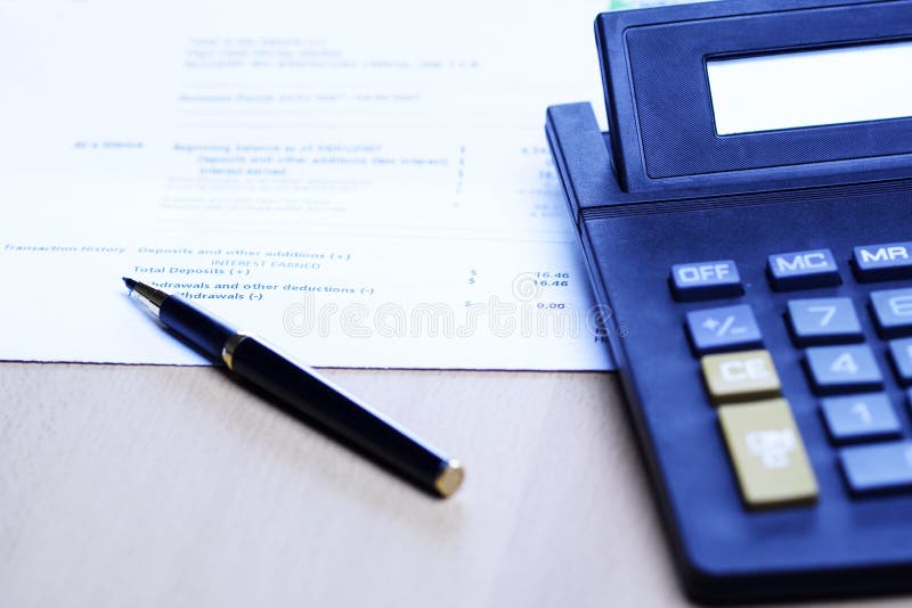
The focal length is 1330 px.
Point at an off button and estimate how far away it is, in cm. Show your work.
Pixel: (706, 280)
Edges: (670, 282), (740, 278)
Apparent span = √((740 - 670)² + (282 - 278)²) = 70 px
Actual span ≈ 2.0 cm
Distance from the camera = focal length × actual span / apparent span = 1330 × 2.0 / 70 = 38.0 cm
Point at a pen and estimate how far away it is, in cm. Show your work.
Pixel: (303, 391)
Edges: (123, 279), (458, 486)
Apparent span = √((458 - 123)² + (486 - 279)²) = 394 px
Actual span ≈ 11.4 cm
Distance from the camera = focal length × actual span / apparent span = 1330 × 11.4 / 394 = 38.5 cm
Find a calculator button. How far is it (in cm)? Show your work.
Pixel: (767, 453)
Edges: (742, 404), (792, 503)
Apparent span = √((792 - 742)² + (503 - 404)²) = 111 px
Actual span ≈ 2.9 cm
Distance from the camera = focal length × actual span / apparent span = 1330 × 2.9 / 111 = 34.7 cm
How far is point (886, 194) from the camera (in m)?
0.409
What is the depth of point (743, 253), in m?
0.396
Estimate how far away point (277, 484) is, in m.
0.373
